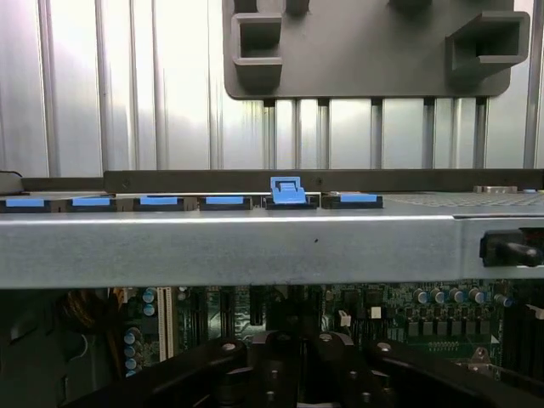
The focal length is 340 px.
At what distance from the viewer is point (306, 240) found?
0.266 feet

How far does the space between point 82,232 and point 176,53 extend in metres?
0.204

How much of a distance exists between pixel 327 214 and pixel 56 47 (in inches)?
10.15

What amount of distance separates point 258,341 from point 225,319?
13.4 centimetres

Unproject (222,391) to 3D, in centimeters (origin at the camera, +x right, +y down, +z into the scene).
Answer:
(-1.4, 5.1, 9.3)

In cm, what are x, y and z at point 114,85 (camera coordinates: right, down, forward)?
(-11.5, -9.0, 24.3)

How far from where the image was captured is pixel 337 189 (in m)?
0.234

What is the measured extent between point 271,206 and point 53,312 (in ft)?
0.466

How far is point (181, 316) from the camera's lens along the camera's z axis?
0.236m

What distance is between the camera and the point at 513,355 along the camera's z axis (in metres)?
0.243

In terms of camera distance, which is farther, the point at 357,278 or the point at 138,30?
the point at 138,30

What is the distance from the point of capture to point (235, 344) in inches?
3.99

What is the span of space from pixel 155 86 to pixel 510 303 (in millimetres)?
298

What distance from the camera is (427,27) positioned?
242 mm

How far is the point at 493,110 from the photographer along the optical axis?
0.251 meters

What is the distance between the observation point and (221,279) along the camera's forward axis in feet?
0.266

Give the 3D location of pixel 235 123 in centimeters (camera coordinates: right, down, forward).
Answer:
(-2.6, -6.2, 24.7)

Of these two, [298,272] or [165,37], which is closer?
[298,272]

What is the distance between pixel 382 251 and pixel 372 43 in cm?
21.2

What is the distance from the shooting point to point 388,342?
0.105 metres
